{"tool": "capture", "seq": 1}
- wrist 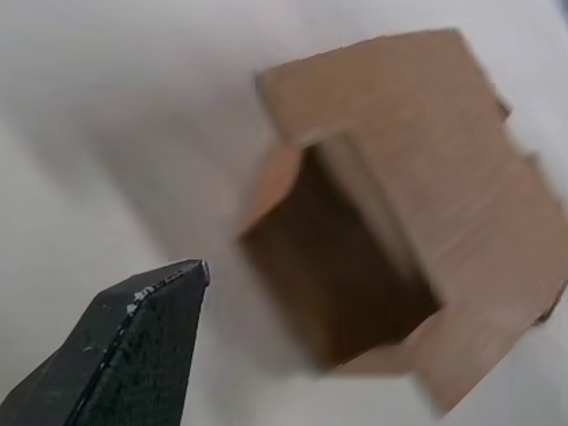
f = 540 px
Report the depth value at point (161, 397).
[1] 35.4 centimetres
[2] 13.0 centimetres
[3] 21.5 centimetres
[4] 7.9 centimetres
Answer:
[4] 7.9 centimetres
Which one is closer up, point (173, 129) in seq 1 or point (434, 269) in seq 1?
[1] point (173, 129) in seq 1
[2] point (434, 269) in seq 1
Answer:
[2] point (434, 269) in seq 1
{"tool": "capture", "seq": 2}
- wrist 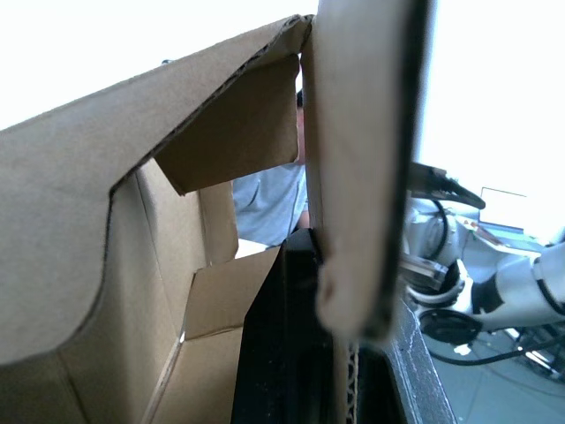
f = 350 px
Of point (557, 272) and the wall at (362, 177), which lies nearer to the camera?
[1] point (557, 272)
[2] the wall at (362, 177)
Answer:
[2] the wall at (362, 177)
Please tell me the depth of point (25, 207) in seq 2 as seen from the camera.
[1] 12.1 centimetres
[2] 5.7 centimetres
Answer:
[2] 5.7 centimetres
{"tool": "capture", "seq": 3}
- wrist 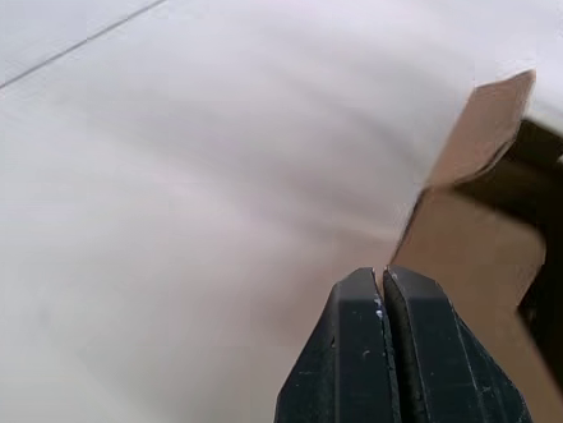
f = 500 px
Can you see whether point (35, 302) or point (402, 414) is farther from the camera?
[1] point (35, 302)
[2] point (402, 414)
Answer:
[1] point (35, 302)
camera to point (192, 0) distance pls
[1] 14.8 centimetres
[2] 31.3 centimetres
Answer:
[2] 31.3 centimetres
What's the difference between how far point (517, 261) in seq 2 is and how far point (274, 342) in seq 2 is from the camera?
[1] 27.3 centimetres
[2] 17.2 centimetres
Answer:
[1] 27.3 centimetres
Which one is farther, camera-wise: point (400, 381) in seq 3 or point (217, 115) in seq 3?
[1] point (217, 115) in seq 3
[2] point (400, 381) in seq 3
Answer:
[1] point (217, 115) in seq 3
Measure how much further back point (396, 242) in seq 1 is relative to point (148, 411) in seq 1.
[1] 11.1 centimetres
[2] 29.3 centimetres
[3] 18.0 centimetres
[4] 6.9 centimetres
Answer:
[4] 6.9 centimetres
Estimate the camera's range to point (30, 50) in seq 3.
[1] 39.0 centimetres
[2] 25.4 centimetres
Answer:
[2] 25.4 centimetres
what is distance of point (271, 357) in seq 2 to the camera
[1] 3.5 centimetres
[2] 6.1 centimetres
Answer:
[2] 6.1 centimetres
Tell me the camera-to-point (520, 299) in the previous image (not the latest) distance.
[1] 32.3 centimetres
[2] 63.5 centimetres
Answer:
[1] 32.3 centimetres
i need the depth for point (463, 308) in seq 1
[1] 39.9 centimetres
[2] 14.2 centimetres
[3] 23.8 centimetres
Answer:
[2] 14.2 centimetres
